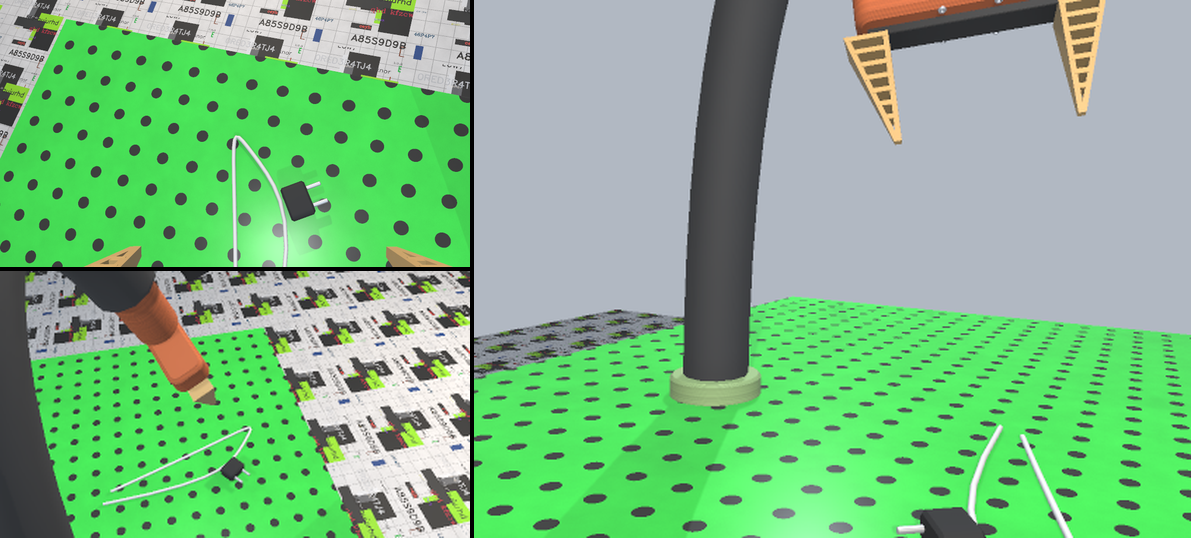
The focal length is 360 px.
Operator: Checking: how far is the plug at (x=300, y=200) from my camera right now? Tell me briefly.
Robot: About 36.7 centimetres.
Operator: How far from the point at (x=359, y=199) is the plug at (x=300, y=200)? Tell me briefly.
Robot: Somewhere around 6.4 centimetres.
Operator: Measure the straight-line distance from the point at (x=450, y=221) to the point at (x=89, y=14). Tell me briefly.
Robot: approx 178.0 centimetres
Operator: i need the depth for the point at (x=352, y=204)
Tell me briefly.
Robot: 37.5 centimetres from the camera.
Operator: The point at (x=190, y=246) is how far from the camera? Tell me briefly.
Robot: Its depth is about 39.3 centimetres.
